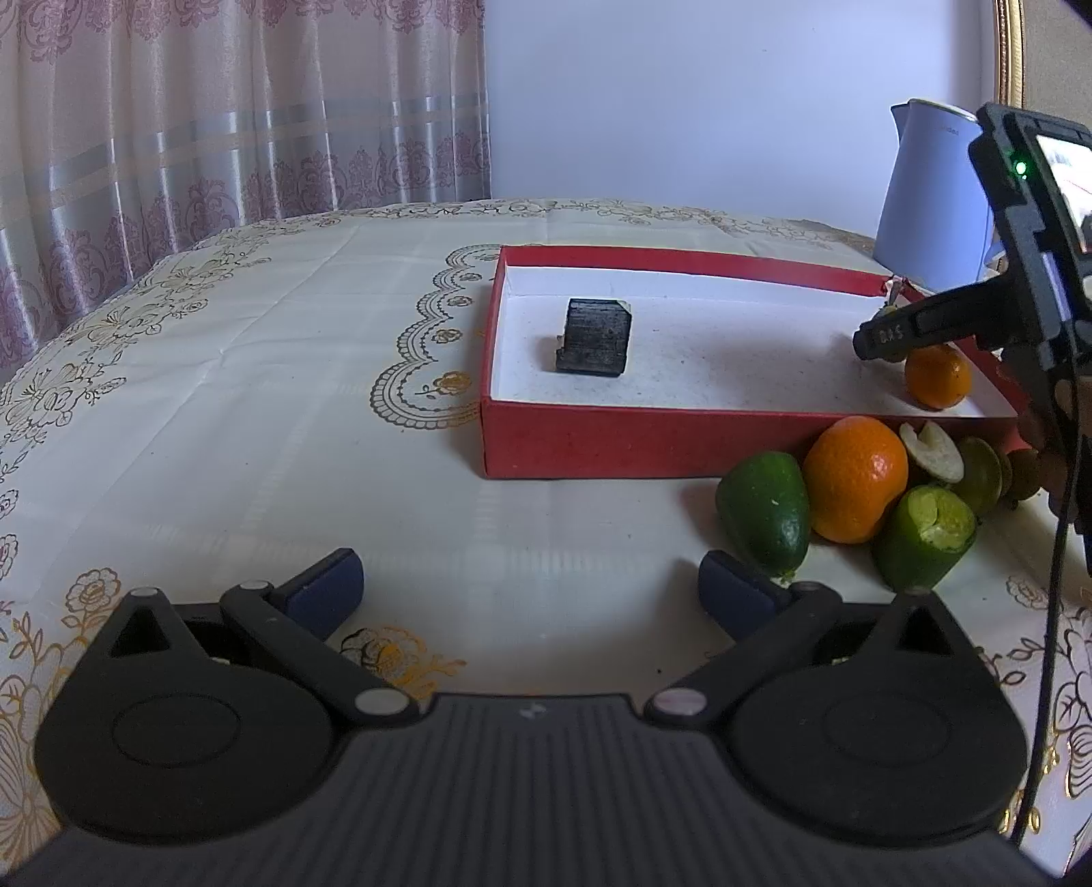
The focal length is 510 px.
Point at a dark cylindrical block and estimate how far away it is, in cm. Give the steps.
Pixel: (592, 339)
Endpoints: (590, 375), (598, 298)
Size in pixels = sqrt((598 - 590)^2 + (375 - 298)^2) = 77 px
Physical size ≈ 3.7 cm
Depth = focal length * physical size / size in pixels = 510 * 3.7 / 77 = 24.5 cm
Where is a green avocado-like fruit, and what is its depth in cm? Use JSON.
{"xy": [765, 512], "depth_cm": 14.4}
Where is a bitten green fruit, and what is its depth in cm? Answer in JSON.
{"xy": [926, 539], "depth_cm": 12.5}
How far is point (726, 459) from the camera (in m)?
0.178
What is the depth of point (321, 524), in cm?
16.7
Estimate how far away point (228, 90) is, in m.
0.568
